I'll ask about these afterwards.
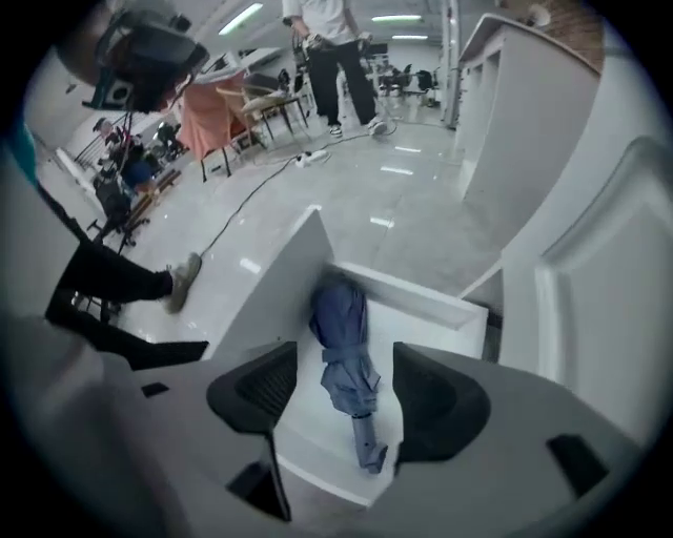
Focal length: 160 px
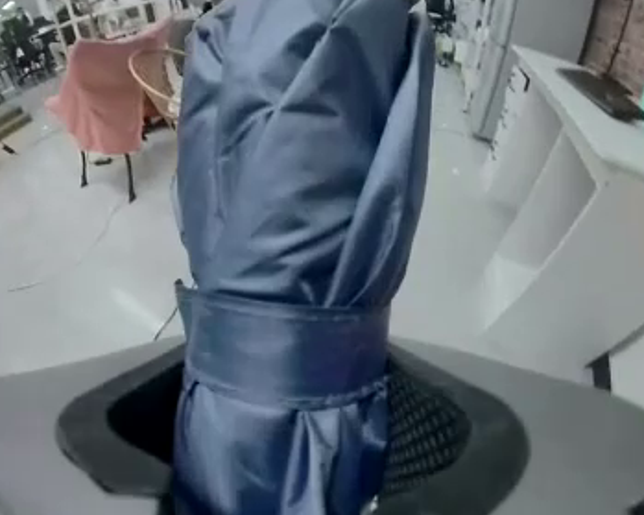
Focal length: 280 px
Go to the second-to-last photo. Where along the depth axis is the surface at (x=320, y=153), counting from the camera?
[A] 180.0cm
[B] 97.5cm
B
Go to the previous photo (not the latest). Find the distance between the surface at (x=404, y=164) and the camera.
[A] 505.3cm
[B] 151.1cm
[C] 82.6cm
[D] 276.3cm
C
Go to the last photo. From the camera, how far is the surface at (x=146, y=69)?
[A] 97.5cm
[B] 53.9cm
A
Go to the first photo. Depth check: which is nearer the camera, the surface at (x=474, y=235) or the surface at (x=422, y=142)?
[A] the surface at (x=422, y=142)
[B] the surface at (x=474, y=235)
B
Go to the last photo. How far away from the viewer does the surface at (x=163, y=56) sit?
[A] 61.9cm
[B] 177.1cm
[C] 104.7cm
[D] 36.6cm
C
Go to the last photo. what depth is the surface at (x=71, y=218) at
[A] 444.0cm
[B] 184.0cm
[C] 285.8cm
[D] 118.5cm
D
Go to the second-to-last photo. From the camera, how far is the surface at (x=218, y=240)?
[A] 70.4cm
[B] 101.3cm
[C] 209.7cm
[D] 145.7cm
A
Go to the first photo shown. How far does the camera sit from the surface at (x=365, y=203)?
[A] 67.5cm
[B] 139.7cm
A
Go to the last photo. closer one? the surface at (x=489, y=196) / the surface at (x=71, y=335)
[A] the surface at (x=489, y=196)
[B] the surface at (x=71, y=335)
B
